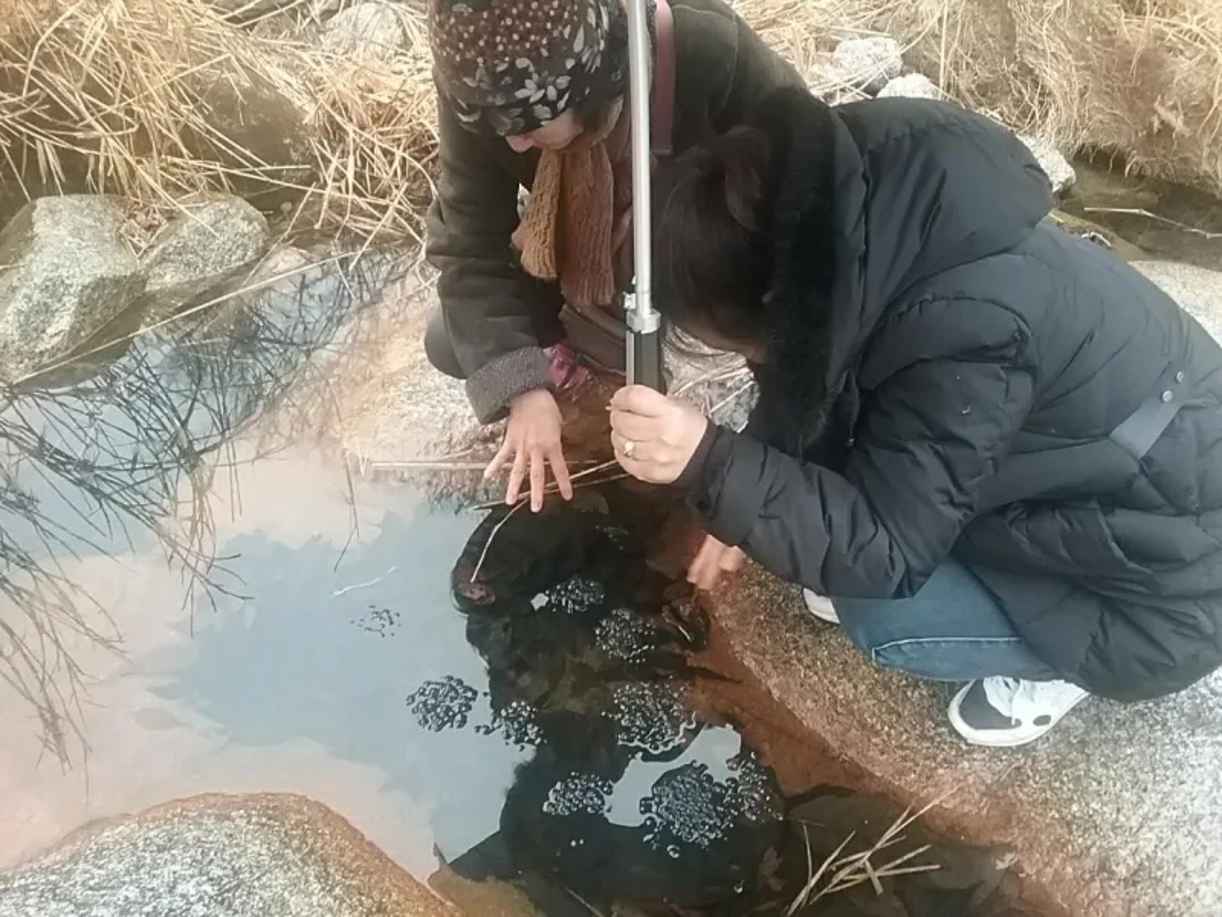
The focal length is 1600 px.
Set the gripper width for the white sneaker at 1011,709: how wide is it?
0.10 meters

